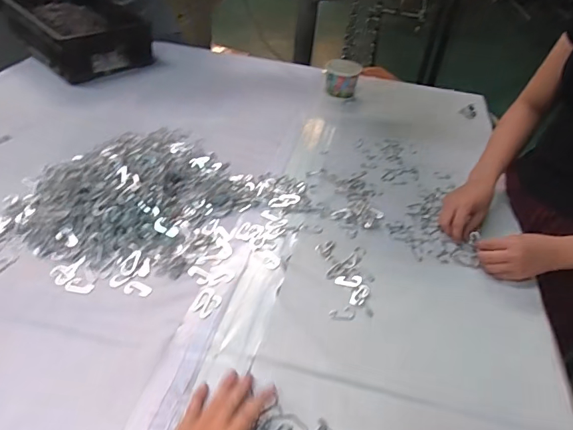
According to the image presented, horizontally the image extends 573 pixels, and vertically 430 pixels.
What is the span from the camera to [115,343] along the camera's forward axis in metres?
0.539

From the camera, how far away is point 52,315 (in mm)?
562

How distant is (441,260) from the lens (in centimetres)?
69.3

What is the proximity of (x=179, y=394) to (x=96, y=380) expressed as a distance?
98 millimetres

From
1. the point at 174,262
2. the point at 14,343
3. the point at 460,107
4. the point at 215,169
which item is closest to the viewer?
the point at 14,343

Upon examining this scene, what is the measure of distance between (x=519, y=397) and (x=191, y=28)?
133.2 centimetres

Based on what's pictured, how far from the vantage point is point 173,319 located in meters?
0.572

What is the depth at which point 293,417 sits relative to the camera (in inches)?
18.98

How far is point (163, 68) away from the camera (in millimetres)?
1244

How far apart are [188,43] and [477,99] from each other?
924mm

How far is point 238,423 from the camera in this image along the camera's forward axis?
1.428 ft

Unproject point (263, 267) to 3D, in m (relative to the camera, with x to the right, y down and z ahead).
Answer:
(-0.035, 0.081, 0.654)

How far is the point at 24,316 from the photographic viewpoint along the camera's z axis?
556mm

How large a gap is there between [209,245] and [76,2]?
100.8 cm

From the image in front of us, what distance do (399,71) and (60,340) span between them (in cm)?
215.2

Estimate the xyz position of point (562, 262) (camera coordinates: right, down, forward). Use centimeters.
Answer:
(42.2, 7.2, 64.2)

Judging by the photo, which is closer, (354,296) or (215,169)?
(354,296)

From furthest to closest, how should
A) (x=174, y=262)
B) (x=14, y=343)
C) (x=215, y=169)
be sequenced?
(x=215, y=169) → (x=174, y=262) → (x=14, y=343)

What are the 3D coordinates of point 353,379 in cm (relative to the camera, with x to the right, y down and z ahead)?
(8.4, 20.5, 52.6)

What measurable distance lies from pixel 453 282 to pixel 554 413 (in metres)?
0.213

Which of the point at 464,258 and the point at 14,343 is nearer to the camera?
the point at 14,343

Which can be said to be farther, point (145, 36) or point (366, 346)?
point (145, 36)

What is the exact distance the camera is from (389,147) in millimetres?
953
